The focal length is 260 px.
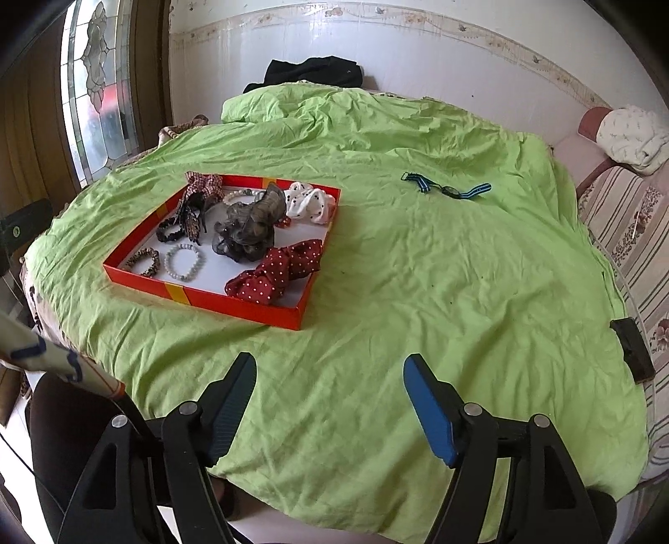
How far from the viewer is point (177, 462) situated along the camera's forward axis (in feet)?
0.149

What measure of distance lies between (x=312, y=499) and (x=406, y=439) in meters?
0.087

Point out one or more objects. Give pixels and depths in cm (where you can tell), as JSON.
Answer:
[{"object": "leopard-print band", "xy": [144, 262]}, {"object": "blue striped strap", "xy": [445, 188], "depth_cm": 51.6}, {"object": "black scrunchie", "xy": [169, 232], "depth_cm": 31.0}, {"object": "grey gauzy scrunchie", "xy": [249, 228], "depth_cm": 24.1}, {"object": "black garment", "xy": [314, 71], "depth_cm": 62.5}, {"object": "pale bead bracelet", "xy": [184, 262]}]

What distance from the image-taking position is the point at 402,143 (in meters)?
0.569

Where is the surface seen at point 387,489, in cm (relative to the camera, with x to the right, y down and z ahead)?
(4.2, 14.9, 14.6)

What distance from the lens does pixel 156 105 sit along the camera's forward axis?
775 mm

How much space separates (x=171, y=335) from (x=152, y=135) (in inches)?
49.13

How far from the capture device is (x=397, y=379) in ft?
0.688

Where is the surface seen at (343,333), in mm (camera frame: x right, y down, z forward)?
(11, 41, 236)

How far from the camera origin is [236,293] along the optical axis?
0.743ft

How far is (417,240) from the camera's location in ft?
1.196

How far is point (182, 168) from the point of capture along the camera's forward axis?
0.461 m

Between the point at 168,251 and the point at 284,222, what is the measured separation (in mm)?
164

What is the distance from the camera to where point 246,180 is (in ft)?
1.323

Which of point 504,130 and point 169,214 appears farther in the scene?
point 504,130

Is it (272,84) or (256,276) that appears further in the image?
(272,84)

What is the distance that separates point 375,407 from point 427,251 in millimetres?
242

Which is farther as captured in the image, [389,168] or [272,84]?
[272,84]
